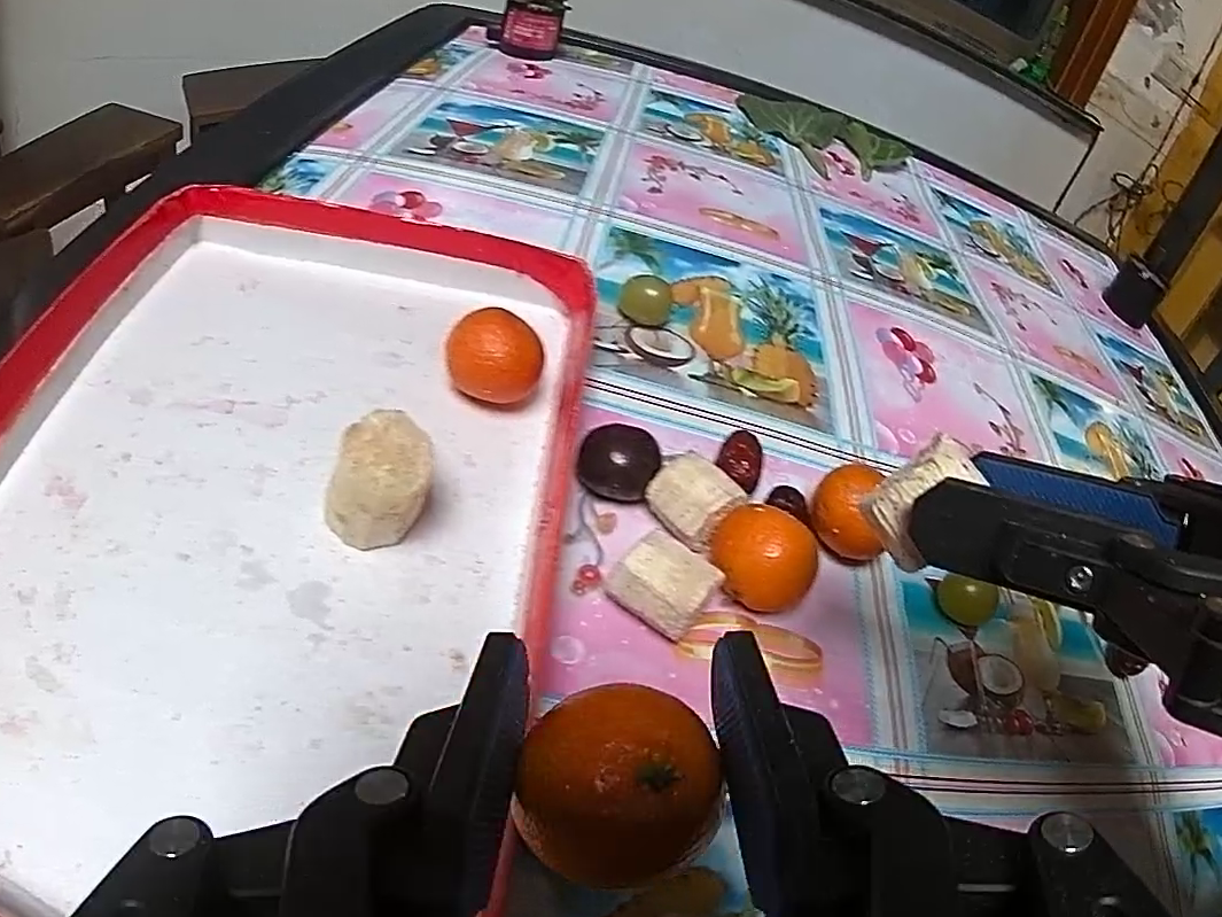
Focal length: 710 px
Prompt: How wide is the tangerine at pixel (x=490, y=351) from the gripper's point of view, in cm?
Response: Roughly 3.6 cm

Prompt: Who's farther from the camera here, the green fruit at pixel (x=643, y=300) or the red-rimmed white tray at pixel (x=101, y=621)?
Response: The green fruit

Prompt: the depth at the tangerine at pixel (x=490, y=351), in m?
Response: Roughly 0.244 m

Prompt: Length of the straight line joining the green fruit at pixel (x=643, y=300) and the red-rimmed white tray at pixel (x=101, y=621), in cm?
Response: Roughly 25.8 cm

